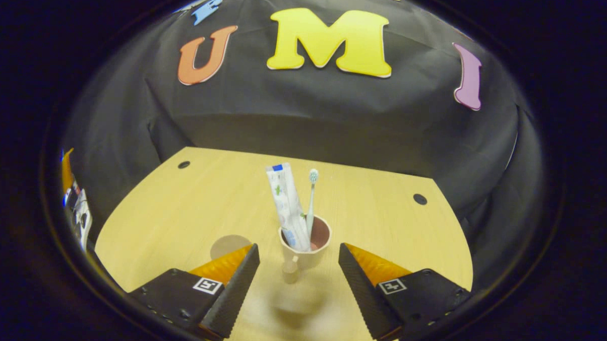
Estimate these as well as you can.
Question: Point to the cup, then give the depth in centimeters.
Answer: x=308, y=259, 19.0 cm

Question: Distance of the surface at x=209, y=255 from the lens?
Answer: approximately 22.4 cm

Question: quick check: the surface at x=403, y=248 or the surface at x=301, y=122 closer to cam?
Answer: the surface at x=403, y=248

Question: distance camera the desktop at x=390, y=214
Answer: approximately 34.3 cm

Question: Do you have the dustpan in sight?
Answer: nope

